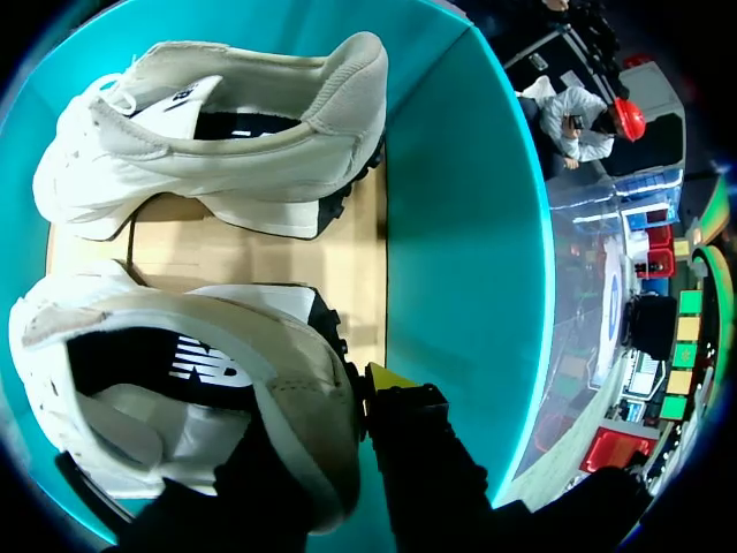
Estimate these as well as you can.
is the camera less than 6 inches away from the spot at pixel (386, 240)
Yes or no?
Answer:
No
How much distance separates the camera from the shoebox located at (461, 229)?
Answer:
4.5 inches
Distance, the spot at pixel (405, 135) to the shoebox located at (461, 229)?
Answer:
3.9 inches
